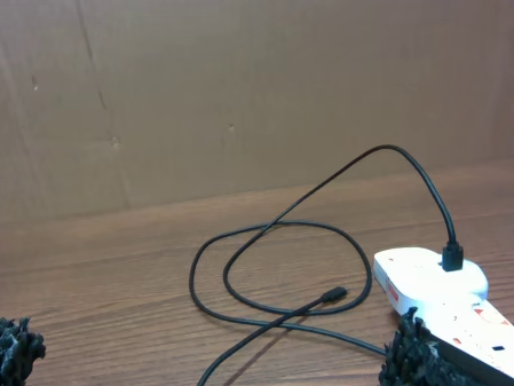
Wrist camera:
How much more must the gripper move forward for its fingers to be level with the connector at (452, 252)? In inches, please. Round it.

7 inches.

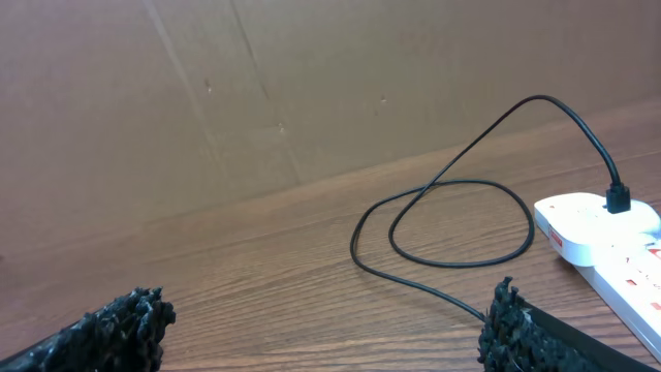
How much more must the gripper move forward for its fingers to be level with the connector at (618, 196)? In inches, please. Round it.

6 inches.

